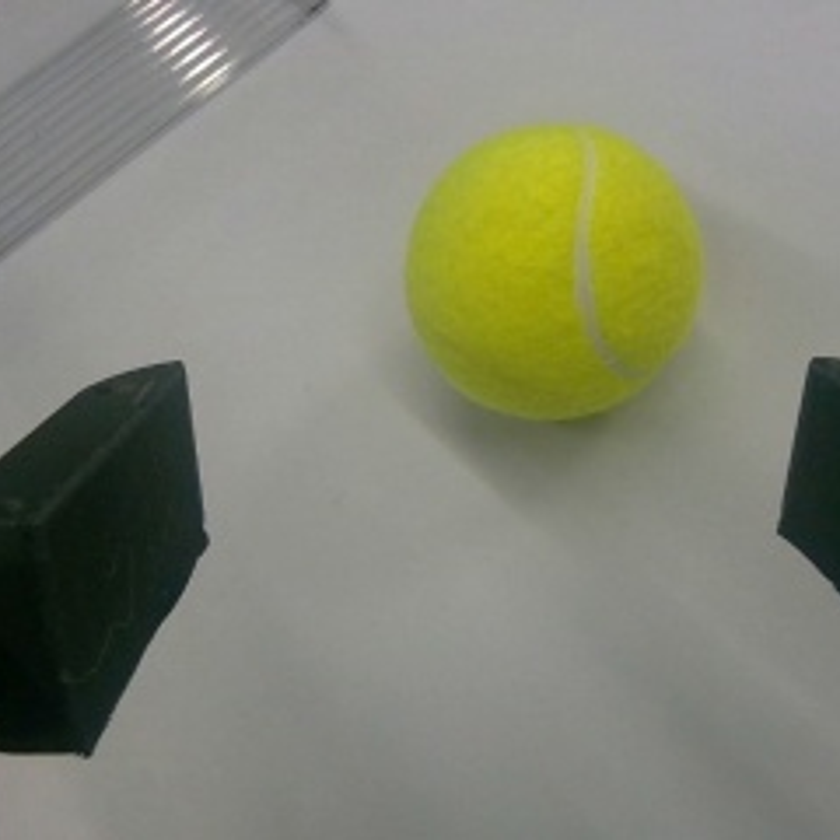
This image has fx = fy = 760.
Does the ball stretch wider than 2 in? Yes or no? yes
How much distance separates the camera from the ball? 5.8 in
